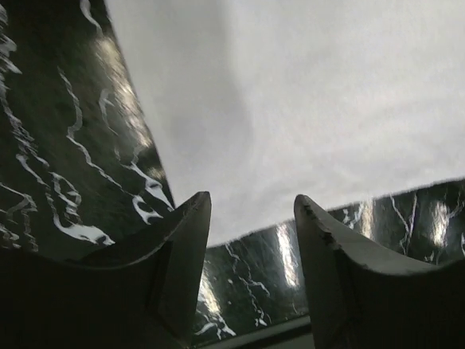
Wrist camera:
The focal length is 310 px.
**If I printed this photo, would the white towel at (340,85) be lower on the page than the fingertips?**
no

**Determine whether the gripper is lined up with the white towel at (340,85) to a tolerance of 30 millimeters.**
no

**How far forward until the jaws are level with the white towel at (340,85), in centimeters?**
9.0 centimeters

